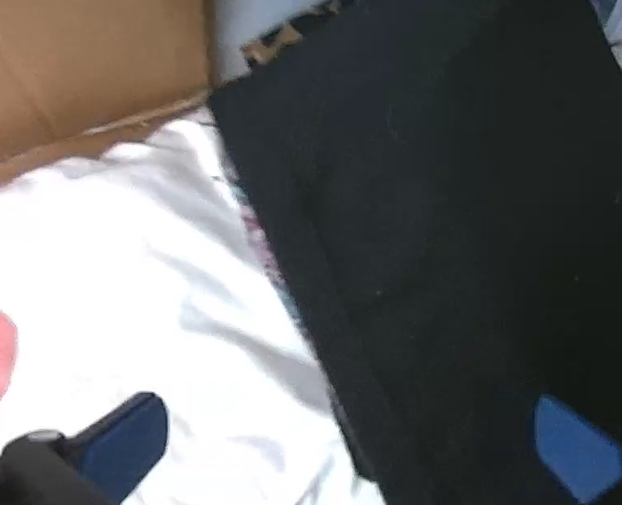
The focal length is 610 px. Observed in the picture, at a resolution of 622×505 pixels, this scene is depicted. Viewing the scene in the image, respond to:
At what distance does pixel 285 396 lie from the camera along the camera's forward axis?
0.972 ft

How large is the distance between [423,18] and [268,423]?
228 mm

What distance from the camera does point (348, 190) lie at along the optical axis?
28.3 cm

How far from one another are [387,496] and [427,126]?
17.8cm

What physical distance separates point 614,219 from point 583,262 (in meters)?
0.036

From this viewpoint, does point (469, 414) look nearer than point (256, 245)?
Yes

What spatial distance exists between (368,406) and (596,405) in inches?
4.60

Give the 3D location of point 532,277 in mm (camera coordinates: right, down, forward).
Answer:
(109, 12, 283)

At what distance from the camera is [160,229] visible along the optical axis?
0.327 metres

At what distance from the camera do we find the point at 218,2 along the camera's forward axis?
1.116 ft

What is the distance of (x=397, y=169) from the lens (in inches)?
11.27

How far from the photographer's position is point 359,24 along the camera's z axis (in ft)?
0.990

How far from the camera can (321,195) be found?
0.284 metres

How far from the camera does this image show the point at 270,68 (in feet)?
0.981

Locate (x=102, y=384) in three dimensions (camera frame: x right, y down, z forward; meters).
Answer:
(-0.107, 0.067, 0.293)

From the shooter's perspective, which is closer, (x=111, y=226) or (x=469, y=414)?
(x=469, y=414)
